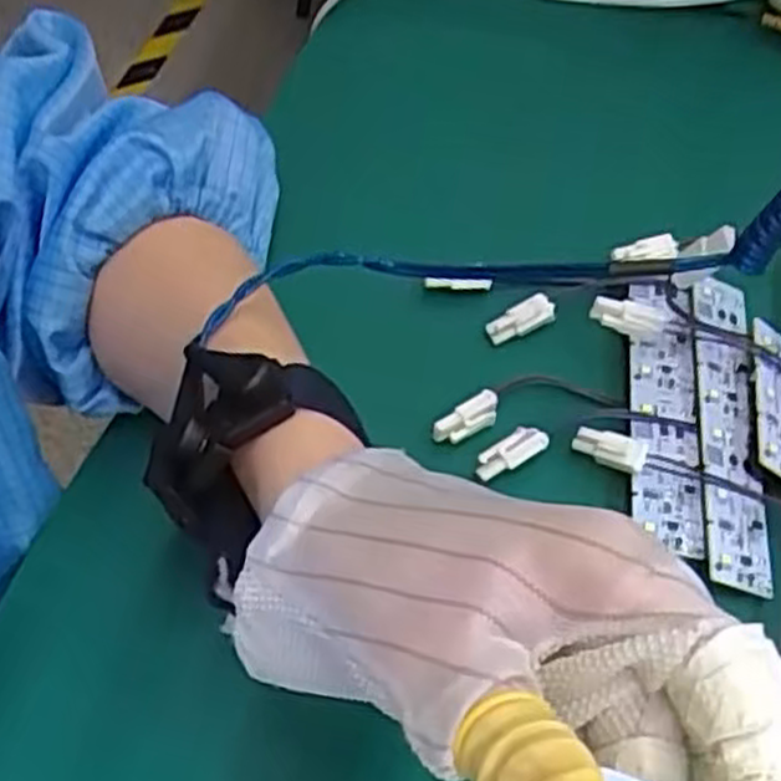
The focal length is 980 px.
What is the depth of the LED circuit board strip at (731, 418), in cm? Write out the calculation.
Edges: (711, 278), (742, 591)
Physical size ≈ 11.2 cm
Size in pixels = √((742 − 711)² + (591 − 278)²) = 315 px
Distance from the camera = focal length × physical size ÷ size in pixels = 980 × 11.2 ÷ 315 = 34.8 cm
